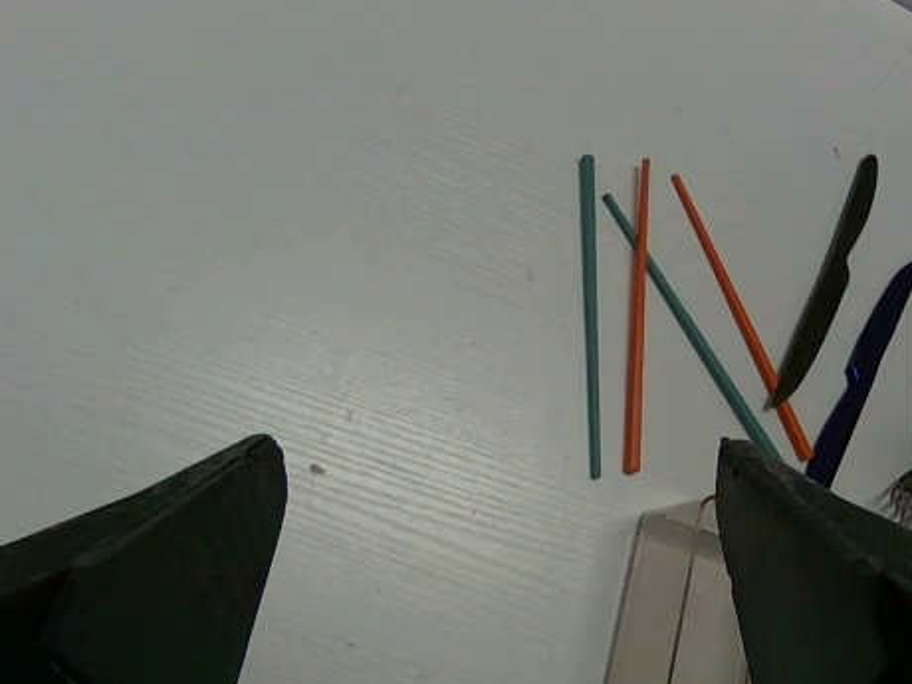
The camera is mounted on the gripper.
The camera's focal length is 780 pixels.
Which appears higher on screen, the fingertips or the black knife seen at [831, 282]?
the black knife seen at [831, 282]
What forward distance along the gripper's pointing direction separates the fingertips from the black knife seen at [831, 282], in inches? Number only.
10.8
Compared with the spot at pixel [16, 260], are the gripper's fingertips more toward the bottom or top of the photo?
bottom
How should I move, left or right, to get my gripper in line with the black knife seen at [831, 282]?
right
